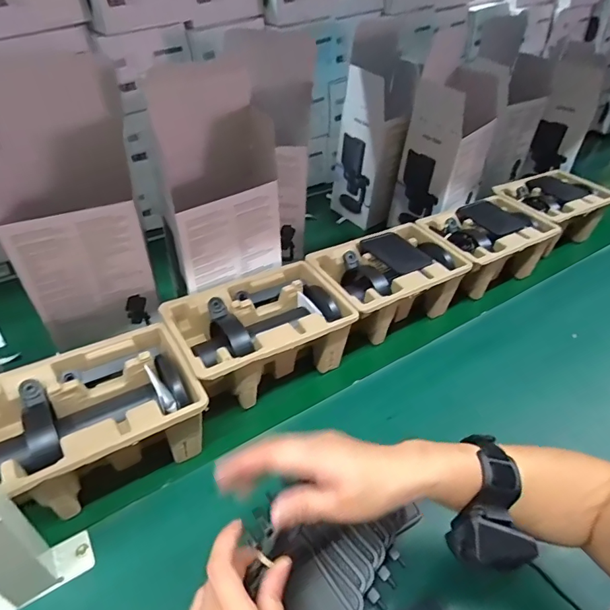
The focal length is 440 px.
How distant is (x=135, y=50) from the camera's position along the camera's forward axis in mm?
702

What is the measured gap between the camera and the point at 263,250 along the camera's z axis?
2.073 ft

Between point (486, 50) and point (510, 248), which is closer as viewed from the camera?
point (510, 248)

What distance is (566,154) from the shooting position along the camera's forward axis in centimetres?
104.2

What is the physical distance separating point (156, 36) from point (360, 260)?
19.52 inches

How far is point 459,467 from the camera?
338mm

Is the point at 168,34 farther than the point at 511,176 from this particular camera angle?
No

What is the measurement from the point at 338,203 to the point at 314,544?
737 millimetres

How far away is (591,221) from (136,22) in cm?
95.8

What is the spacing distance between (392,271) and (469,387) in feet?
1.28

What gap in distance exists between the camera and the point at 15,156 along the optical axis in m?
0.53

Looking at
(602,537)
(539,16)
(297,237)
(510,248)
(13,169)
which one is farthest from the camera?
(539,16)

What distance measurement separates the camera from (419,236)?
0.75m

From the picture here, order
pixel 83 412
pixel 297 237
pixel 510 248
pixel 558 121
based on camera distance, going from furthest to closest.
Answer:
pixel 558 121, pixel 297 237, pixel 510 248, pixel 83 412

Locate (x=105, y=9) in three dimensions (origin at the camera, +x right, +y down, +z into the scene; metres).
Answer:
(-0.288, -0.427, 0.633)

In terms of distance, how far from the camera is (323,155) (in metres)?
1.05

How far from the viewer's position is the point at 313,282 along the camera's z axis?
2.113 ft

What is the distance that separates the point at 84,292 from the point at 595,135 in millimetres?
1722

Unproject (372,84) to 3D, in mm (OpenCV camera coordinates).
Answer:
(123, -402, 798)

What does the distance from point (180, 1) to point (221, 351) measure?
1.945 ft

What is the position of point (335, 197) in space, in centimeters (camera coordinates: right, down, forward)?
(7.0, -24.4, 99.7)

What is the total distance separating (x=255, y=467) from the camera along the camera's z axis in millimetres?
332

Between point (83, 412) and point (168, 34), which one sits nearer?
point (83, 412)
